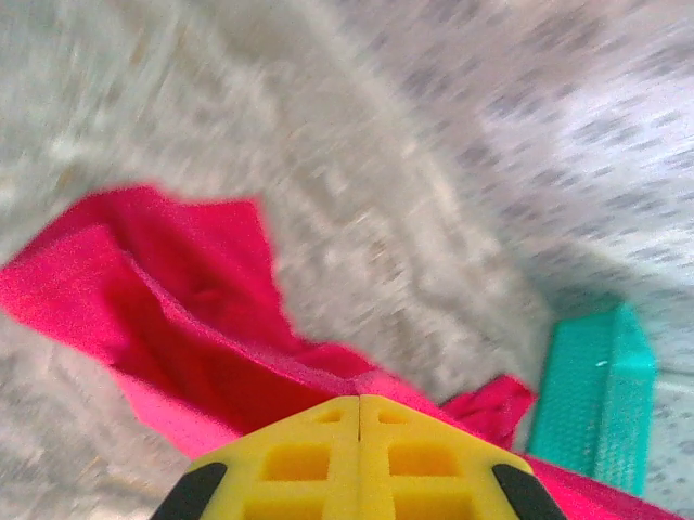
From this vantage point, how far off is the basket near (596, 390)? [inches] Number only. 23.3
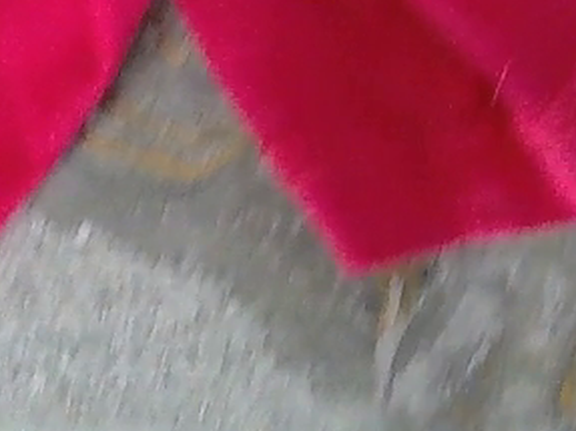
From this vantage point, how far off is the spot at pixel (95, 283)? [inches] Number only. 5.9
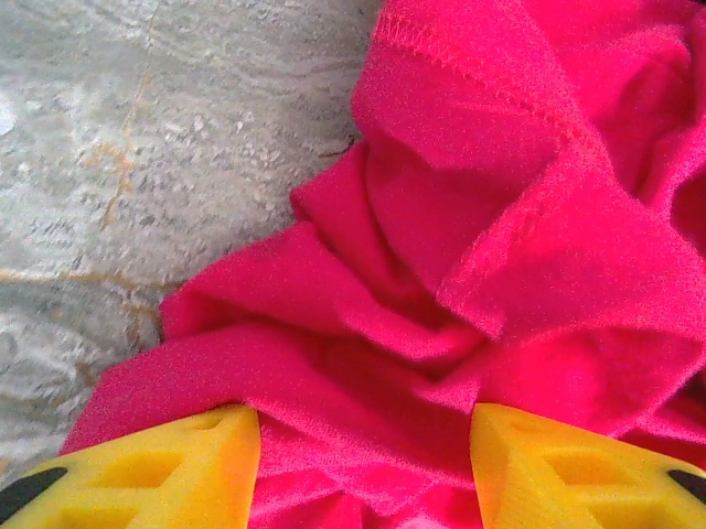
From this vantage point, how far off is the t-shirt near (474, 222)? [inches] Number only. 3.3
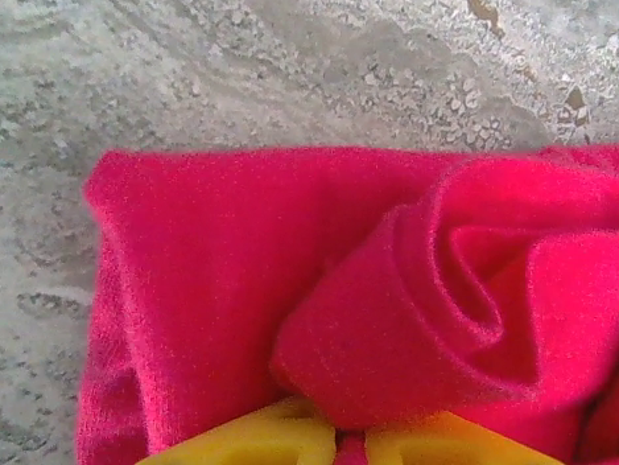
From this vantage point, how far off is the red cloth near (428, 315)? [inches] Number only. 2.6
